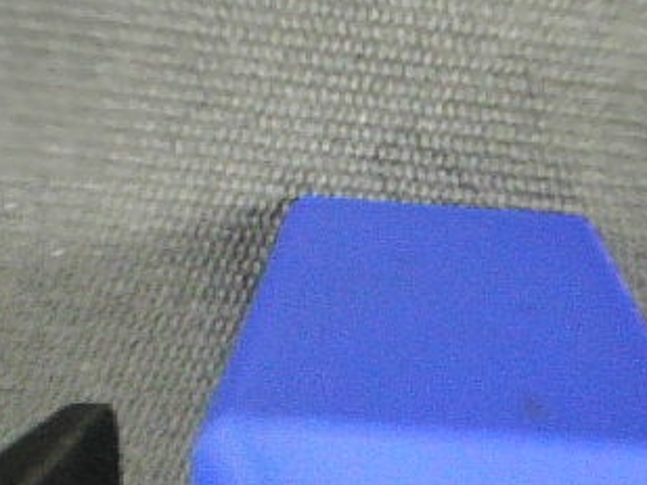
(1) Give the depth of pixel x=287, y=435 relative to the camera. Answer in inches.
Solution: 3.5 inches
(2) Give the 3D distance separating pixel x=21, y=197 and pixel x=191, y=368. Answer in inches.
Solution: 1.4 inches
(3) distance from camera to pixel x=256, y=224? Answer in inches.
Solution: 6.2 inches
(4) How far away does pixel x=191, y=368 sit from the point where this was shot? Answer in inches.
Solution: 6.5 inches
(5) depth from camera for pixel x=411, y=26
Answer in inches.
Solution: 5.8 inches
